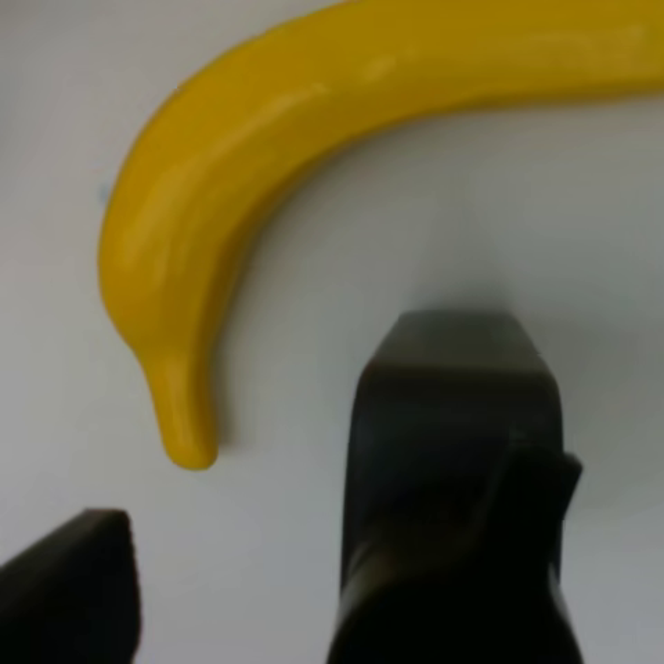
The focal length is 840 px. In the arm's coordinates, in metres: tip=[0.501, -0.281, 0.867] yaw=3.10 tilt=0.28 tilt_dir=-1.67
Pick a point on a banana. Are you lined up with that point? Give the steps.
Banana: at (342, 72)
Where the gripper would land: (463, 544)
Offset right in the image ≈ -0.023 m
Offset up in the image ≈ 0.083 m
Image right, in the arm's axes = (cos(yaw), sin(yaw)) = (cos(3.10), sin(3.10)) = (-0.999, 0.042)
Image up, in the arm's axes = (-sin(yaw), cos(yaw)) = (-0.042, -0.999)
Move = offset right * image right + offset up * image up = -0.023 * (-0.999, 0.042) + 0.083 * (-0.042, -0.999) = (0.019, -0.084) m
Target = tip + move = (0.501, -0.281) + (0.019, -0.084) = (0.520, -0.365) m
Length of the move = sqrt(0.019^2 + (-0.084)^2) = 0.086 m
Lined up (within 0.02 m)? 0.086 >= 0.02, so no
